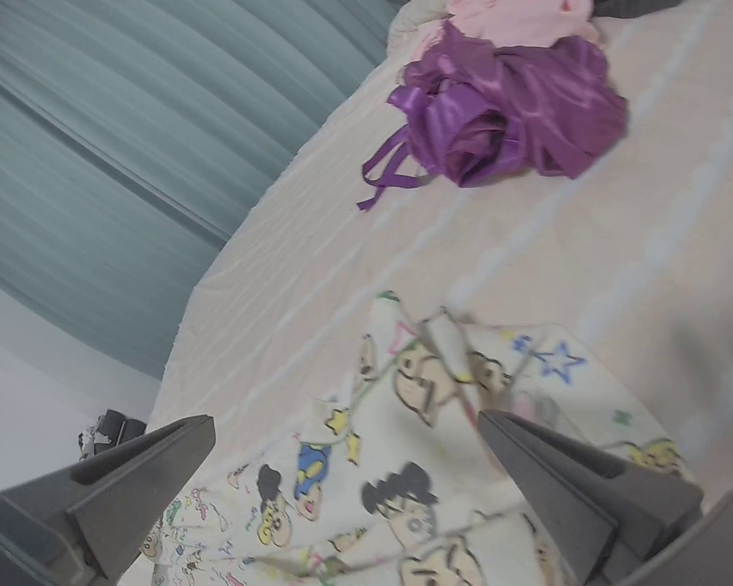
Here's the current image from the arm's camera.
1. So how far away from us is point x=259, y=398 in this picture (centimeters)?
around 31 centimeters
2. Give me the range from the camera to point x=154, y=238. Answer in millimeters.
around 1363 millimeters
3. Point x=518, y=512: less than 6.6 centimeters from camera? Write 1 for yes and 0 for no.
0
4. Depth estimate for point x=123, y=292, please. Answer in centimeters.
around 149 centimeters
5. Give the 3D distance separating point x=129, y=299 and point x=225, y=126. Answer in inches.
around 53 inches
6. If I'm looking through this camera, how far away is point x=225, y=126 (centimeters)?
around 114 centimeters
